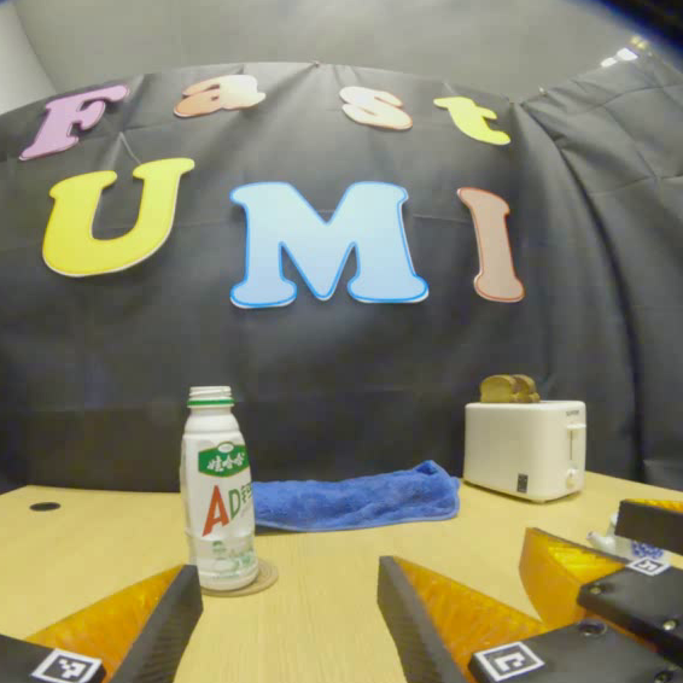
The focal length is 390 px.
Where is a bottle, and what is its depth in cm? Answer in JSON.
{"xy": [215, 462], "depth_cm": 31.6}
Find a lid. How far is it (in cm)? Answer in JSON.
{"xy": [210, 396], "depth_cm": 33.4}
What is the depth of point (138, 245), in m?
0.679
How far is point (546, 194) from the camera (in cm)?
75.2
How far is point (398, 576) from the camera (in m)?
0.122
